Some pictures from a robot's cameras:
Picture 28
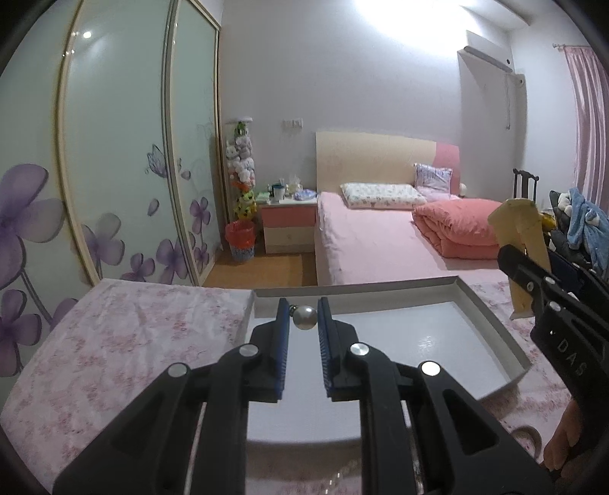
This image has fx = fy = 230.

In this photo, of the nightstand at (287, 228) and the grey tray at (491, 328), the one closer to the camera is the grey tray.
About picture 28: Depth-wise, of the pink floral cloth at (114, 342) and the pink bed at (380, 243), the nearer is the pink floral cloth.
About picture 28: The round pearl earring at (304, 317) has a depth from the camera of 124 millimetres.
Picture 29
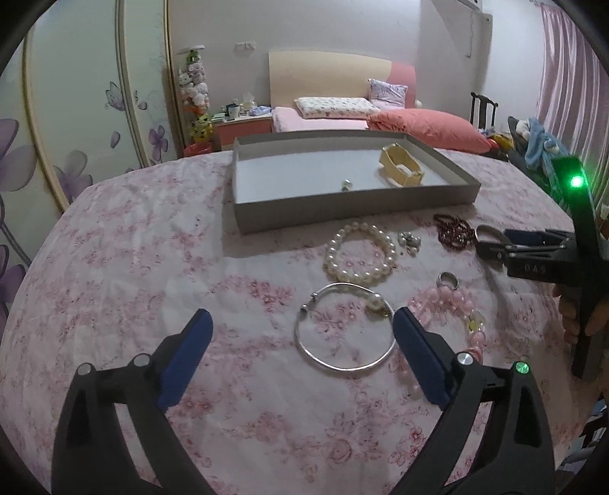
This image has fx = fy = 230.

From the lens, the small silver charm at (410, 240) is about 211 millimetres away.
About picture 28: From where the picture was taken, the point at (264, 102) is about 1765 millimetres away.
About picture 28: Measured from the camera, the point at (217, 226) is 2001 millimetres away.
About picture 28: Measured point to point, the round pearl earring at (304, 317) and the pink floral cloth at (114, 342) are 309 millimetres apart.
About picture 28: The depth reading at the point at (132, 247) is 898 millimetres.
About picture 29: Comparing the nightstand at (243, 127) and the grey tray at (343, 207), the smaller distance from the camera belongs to the grey tray.
